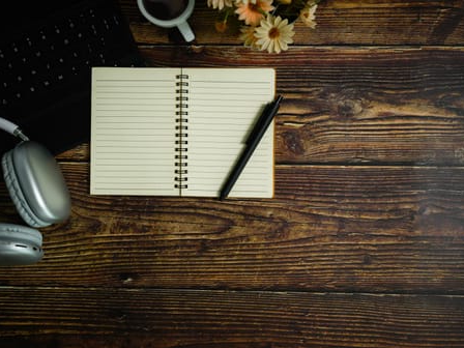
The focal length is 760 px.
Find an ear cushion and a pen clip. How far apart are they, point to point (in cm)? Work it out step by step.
Ear cushion: pixel (19, 193), depth ≈ 81.8 cm
Pen clip: pixel (263, 118), depth ≈ 89.3 cm
Difference across the image ≈ 27.6 cm
Depth difference = 89.3 − 81.8 = 7.5 cm
Straight-line distance = √(difference across the image² + depth difference²) = √(27.6² + 7.5²) = 28.6 cm
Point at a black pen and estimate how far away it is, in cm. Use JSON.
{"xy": [252, 144], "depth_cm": 88.8}
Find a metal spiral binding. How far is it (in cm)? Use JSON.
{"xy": [181, 132], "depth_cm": 90.2}
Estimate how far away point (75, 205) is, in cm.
90.5
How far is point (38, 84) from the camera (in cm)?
87.1
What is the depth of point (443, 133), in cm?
91.2
